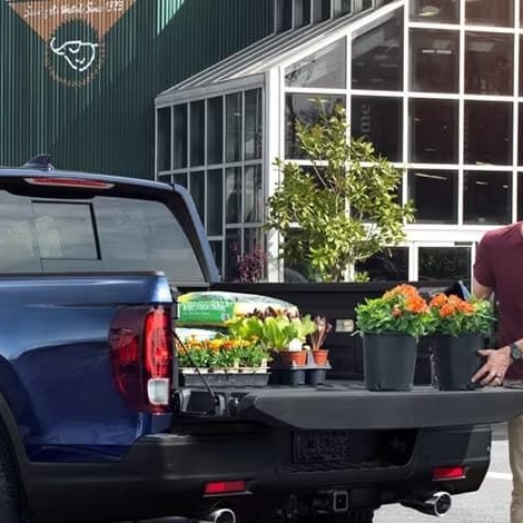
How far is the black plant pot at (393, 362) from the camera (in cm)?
744.1
